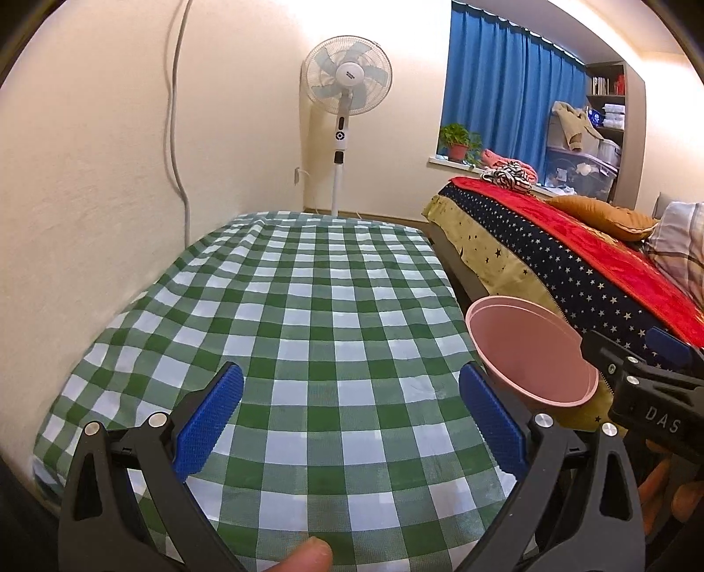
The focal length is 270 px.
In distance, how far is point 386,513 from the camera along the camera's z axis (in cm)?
14.0

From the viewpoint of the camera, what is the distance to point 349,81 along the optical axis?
98.6 cm

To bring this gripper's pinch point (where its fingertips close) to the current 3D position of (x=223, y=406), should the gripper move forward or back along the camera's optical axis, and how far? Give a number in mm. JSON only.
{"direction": "back", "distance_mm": 43}

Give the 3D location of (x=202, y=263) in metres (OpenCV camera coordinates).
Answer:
(-0.244, -0.039, 0.395)

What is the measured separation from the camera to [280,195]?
1.069 metres

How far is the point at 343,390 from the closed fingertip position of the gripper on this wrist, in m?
0.127

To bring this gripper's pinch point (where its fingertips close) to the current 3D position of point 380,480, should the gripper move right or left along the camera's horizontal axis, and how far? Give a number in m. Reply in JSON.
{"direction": "right", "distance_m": 0.022}

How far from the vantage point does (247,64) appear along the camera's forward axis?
1.553 ft

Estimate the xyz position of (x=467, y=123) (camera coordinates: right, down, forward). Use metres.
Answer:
(0.997, -1.405, 1.859)

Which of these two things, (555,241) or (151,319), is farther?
(555,241)

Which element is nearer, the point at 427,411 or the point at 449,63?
the point at 427,411

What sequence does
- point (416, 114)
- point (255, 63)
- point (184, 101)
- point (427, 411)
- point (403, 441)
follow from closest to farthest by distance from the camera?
point (403, 441)
point (427, 411)
point (184, 101)
point (255, 63)
point (416, 114)

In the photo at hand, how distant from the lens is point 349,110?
116.8 centimetres

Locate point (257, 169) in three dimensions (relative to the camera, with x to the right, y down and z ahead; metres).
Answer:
(-0.295, -0.368, 0.755)

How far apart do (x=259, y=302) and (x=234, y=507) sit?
25.5 cm

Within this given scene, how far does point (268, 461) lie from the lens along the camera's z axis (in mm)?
168

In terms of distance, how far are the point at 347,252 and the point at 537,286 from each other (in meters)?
0.409

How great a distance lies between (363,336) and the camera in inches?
12.31

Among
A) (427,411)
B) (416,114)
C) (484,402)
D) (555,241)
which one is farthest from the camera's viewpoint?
(416,114)

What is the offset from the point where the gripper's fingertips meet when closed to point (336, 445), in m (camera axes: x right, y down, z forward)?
(-0.011, 0.091, 0.059)

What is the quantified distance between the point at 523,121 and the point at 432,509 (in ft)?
9.136

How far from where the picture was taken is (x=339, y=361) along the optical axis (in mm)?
275

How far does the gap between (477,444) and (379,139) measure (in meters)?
1.616

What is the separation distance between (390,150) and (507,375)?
1.423 m

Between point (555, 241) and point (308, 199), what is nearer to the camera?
point (555, 241)

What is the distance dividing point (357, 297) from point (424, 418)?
20.4 cm

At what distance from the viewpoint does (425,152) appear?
148.2cm
